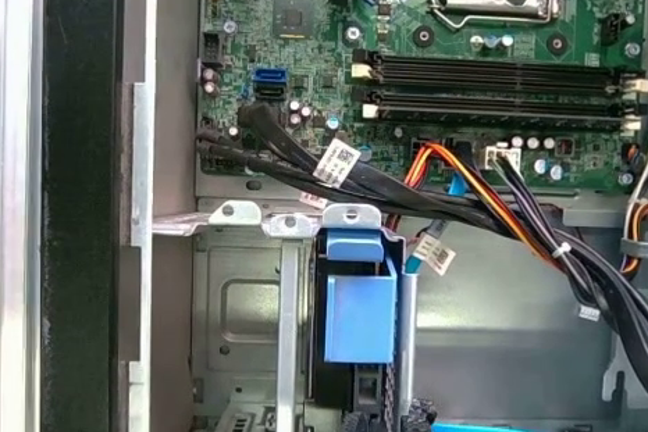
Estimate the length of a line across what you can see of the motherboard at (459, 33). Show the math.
Real size ≈ 24.7 cm
Edges: (201, 29), (643, 37)
Size in the image = sqrt((643 - 201)^2 + (37 - 29)^2) = 442 px
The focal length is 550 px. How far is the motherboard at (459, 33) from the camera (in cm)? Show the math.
Distance from the camera = focal length * real size / size in the image = 550 * 24.7 / 442 = 30.7 cm
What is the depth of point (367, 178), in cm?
23.7
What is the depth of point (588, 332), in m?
0.335
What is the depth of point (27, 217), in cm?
31.2
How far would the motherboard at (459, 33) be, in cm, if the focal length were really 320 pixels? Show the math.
Distance from the camera = focal length * real size / size in the image = 320 * 24.7 / 442 = 17.9 cm
